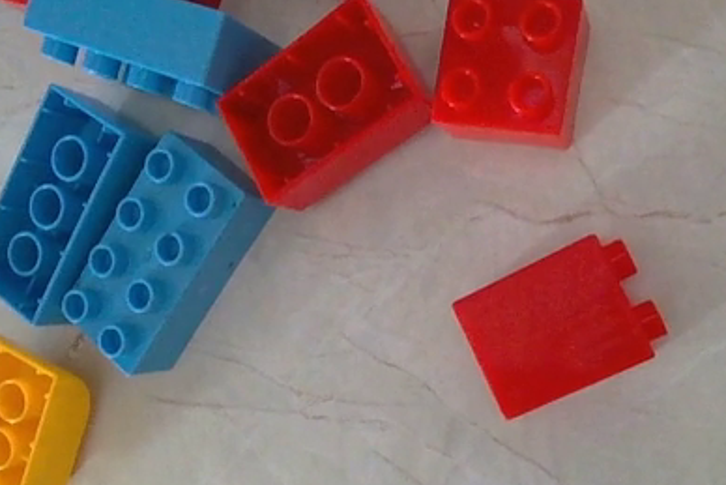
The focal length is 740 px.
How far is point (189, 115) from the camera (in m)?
0.221
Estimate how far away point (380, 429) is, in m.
0.204
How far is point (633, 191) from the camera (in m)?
0.180
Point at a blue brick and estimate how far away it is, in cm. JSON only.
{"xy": [178, 49], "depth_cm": 18.6}
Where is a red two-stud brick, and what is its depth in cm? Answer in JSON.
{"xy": [337, 100], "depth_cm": 18.4}
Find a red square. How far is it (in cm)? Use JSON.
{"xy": [515, 47], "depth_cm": 16.9}
